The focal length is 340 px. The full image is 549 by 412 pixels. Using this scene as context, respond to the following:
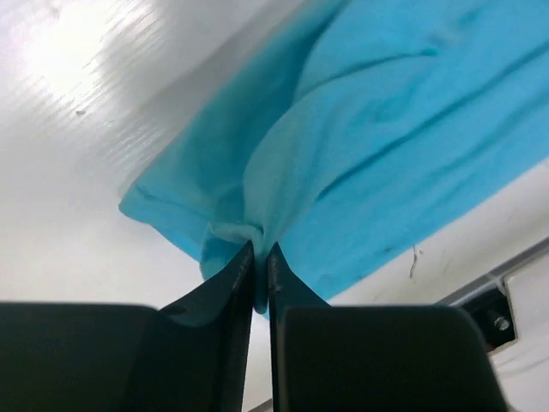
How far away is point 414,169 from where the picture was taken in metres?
0.221

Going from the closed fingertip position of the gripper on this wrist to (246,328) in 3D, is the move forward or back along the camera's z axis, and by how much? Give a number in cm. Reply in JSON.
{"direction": "back", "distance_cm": 4.0}

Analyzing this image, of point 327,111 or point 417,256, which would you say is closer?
point 327,111

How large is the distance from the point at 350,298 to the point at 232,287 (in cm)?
20.9

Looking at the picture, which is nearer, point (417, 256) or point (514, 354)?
point (417, 256)

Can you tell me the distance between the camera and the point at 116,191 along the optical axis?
0.189m

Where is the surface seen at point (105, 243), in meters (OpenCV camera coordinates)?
(-0.103, 0.021, 0.204)

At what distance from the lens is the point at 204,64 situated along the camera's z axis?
166 millimetres

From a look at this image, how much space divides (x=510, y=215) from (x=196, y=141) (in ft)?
0.847

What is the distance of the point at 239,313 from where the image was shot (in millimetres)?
90

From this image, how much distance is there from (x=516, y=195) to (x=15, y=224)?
34.5 cm

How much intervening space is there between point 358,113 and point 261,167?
0.064 metres

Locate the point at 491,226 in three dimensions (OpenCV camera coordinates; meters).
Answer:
(0.179, 0.014, 0.276)

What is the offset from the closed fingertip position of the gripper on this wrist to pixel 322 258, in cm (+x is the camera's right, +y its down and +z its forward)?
(4.1, 1.9, 9.2)

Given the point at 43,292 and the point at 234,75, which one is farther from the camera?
the point at 43,292

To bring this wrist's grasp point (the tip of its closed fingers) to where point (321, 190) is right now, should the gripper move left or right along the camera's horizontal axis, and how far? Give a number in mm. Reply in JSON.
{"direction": "right", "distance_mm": 35}

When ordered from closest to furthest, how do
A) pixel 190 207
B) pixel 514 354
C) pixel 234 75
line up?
pixel 234 75
pixel 190 207
pixel 514 354

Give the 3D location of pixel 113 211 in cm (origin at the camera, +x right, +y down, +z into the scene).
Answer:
(-9.3, 0.1, 19.5)

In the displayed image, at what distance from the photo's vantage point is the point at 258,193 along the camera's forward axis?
0.175 meters

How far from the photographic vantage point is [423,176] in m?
0.226

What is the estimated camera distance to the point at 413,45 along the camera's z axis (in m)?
0.181

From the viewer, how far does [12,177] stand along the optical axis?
0.172 metres

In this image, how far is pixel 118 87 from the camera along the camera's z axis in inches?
6.39

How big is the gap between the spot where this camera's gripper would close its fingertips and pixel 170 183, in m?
0.071

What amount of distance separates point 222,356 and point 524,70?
24.4cm

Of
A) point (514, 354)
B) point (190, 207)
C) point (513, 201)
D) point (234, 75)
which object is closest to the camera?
point (234, 75)
